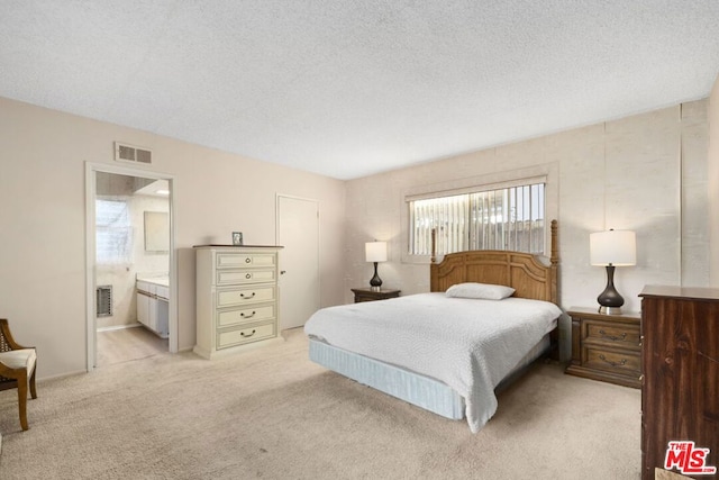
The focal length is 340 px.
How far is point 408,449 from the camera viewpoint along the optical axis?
1980 mm

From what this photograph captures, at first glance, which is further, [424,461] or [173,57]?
[173,57]

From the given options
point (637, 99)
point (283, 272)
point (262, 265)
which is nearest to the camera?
point (637, 99)

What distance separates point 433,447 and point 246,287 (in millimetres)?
2812

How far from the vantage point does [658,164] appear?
3.11 m

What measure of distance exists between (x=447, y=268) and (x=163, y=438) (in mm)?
3506

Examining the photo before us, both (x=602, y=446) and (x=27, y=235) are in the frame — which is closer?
(x=602, y=446)

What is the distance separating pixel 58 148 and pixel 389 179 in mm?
3942

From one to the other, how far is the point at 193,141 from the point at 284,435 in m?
3.38

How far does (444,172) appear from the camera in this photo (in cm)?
467

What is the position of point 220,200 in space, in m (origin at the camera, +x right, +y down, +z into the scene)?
(-1.78, -0.50, 4.32)

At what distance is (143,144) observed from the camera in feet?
12.1

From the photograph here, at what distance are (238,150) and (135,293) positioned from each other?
10.3 ft

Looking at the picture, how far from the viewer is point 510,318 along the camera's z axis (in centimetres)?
275

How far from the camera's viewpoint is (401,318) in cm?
264

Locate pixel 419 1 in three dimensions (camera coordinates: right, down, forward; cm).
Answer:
(31, -124, 175)

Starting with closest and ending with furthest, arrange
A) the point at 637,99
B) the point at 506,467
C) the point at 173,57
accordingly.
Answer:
the point at 506,467
the point at 173,57
the point at 637,99

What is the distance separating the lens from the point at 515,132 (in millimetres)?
3660

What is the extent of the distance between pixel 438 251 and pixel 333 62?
10.1ft

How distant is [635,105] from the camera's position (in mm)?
3004

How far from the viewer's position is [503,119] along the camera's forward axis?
10.9 ft

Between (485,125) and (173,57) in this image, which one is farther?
(485,125)

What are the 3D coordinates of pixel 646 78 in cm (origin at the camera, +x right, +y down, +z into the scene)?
(216, -122, 253)
